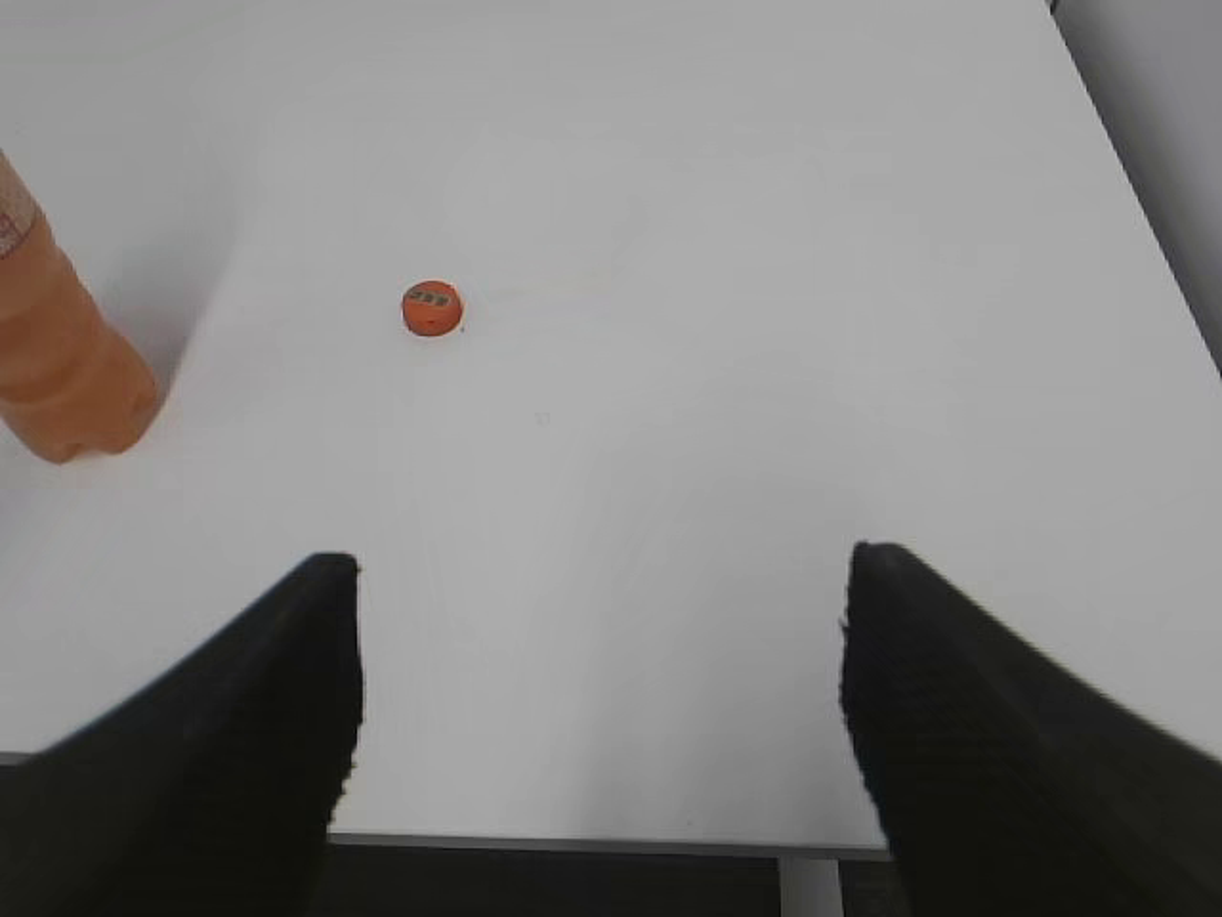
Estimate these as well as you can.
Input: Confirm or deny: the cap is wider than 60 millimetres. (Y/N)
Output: N
